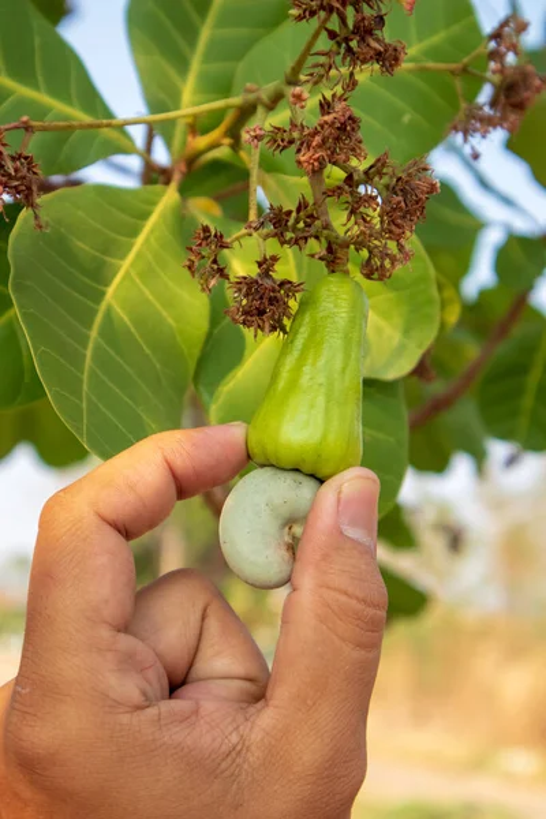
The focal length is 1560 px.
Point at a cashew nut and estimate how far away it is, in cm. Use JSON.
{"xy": [265, 524], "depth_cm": 37.6}
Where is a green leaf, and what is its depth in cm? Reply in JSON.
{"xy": [111, 309], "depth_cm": 42.2}
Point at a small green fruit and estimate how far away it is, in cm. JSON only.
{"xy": [317, 385], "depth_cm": 37.8}
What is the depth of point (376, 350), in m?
0.449
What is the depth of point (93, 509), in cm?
39.0
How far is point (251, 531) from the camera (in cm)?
37.5
